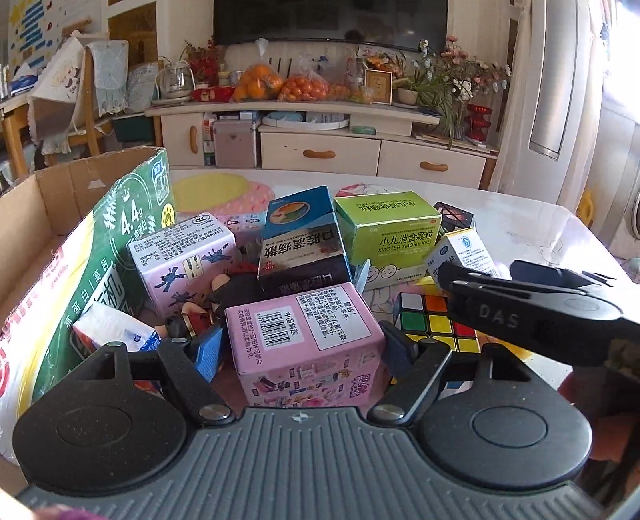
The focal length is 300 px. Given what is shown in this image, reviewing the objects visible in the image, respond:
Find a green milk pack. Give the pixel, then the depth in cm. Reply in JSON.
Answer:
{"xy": [120, 248], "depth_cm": 19.1}

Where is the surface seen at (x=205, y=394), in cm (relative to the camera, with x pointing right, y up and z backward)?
(-2.5, -3.6, -6.7)

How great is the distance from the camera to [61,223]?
293 mm

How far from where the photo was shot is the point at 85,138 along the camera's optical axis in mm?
1138

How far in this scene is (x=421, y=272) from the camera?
25.4 cm

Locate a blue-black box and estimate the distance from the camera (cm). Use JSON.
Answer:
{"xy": [300, 244], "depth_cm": 17.1}

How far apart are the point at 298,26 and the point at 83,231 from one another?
4.771 feet

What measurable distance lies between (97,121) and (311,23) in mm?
1195

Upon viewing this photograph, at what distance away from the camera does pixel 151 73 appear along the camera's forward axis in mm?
1251

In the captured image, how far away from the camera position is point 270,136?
4.010ft

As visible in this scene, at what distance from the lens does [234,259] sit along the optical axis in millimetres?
204

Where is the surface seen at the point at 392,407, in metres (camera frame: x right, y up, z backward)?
(0.021, -0.037, -0.062)

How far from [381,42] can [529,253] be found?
130.8 cm

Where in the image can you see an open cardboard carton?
[40, 208]

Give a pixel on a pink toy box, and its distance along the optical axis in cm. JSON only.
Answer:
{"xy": [304, 332], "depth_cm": 12.8}

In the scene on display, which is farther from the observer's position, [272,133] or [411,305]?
[272,133]

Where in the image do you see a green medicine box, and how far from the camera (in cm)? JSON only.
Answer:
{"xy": [388, 236], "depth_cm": 22.1}

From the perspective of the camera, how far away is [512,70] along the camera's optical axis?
0.919m

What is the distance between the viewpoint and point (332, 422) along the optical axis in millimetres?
59

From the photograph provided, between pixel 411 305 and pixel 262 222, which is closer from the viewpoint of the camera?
pixel 411 305

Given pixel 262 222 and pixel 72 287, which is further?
pixel 262 222

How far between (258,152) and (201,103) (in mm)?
360
